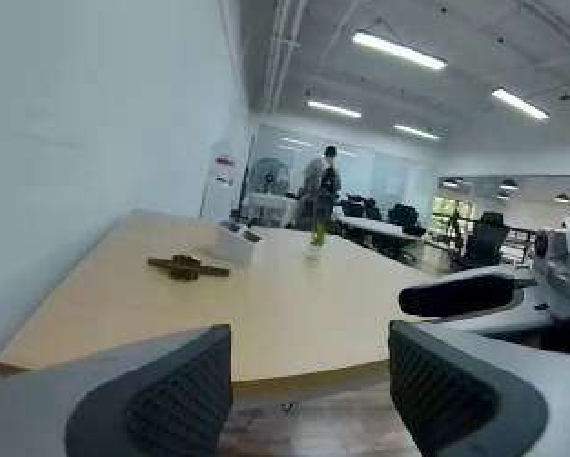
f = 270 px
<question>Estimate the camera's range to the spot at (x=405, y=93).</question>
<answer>about 5.01 m</answer>
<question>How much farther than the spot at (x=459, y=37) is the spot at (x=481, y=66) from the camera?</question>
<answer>about 0.51 m</answer>
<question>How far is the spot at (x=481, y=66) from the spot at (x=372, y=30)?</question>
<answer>about 2.05 m</answer>
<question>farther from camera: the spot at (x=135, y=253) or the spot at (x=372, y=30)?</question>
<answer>the spot at (x=372, y=30)</answer>
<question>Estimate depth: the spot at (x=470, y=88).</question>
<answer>about 4.20 m</answer>
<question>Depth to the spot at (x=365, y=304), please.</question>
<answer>about 0.58 m</answer>
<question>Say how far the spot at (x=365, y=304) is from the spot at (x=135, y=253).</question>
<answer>about 0.53 m</answer>
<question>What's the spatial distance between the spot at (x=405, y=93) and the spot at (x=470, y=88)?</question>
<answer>about 1.36 m</answer>
